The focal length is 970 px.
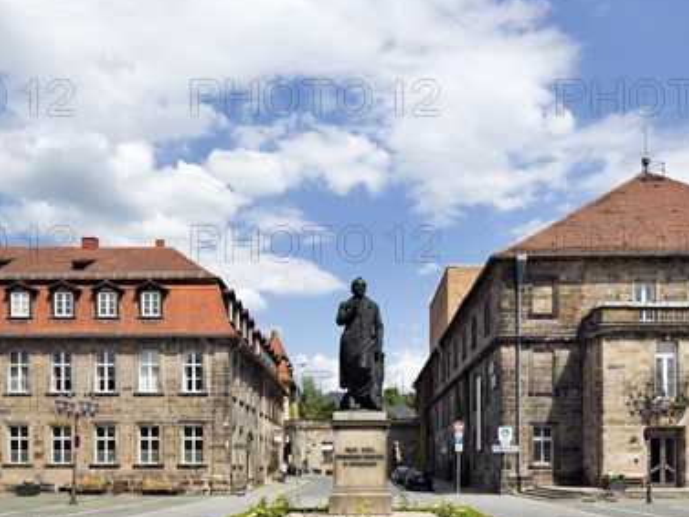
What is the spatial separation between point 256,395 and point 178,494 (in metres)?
16.4

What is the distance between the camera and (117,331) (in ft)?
151

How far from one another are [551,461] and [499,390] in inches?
160

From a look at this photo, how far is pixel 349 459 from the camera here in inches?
771

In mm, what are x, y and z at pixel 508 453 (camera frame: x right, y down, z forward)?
(7687, 9137, 44634)

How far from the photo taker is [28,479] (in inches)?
1782

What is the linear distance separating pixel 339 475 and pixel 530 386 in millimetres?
27191

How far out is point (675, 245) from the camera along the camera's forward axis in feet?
148

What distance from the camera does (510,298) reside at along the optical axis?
45.2 m

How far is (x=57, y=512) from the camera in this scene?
98.1 ft

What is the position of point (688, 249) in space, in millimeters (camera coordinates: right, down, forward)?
(16002, -424, 44619)

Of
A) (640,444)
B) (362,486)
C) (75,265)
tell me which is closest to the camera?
(362,486)

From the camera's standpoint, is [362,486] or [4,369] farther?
[4,369]

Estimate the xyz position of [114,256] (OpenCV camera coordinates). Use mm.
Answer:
(-12053, -80, 50958)

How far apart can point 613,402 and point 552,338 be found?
4.73m

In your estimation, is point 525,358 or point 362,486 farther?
point 525,358

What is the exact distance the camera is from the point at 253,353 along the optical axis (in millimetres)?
54863

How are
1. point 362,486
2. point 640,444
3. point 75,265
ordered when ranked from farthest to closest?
point 75,265 → point 640,444 → point 362,486

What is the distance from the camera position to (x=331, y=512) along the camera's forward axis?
63.7 feet

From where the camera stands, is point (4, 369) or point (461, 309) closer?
point (4, 369)

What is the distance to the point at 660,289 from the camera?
44768mm

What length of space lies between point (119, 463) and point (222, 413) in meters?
5.31

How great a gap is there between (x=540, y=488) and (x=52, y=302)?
80.8 feet
